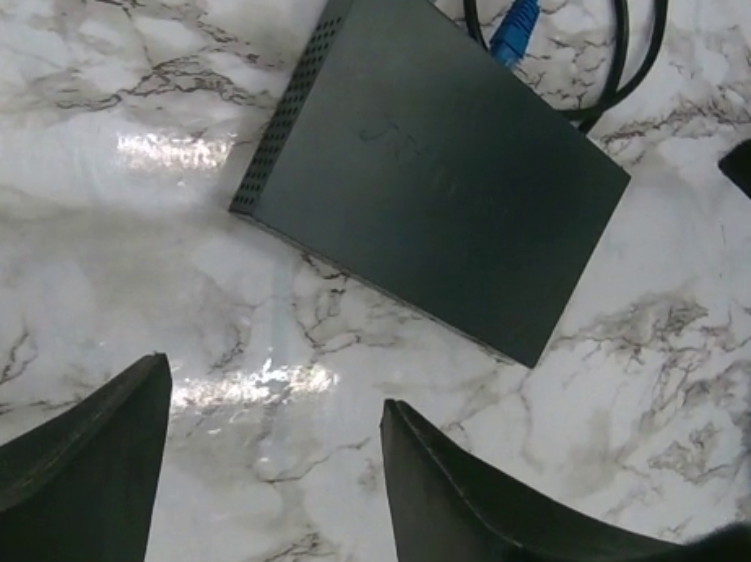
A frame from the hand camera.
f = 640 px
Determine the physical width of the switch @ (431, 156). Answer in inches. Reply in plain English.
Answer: I'd put it at 3.9 in.
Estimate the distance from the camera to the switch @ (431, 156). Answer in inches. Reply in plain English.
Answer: The switch @ (431, 156) sits about 9.6 in away.
